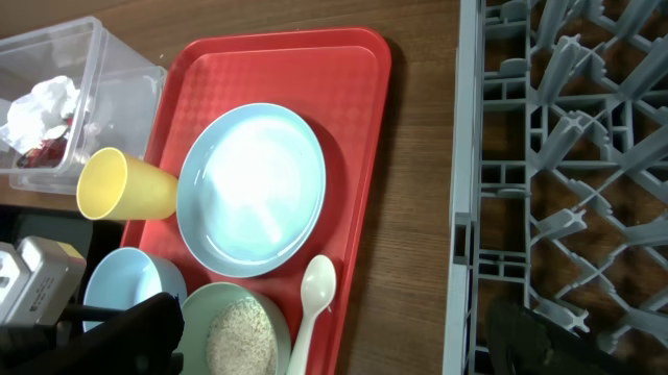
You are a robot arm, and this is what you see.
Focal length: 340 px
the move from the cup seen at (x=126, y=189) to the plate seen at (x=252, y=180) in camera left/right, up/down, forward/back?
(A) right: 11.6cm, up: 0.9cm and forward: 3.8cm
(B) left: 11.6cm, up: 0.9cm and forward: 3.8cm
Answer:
A
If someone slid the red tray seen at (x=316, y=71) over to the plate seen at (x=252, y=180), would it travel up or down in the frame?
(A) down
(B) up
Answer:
A
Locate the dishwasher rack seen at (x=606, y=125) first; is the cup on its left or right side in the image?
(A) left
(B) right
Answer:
A
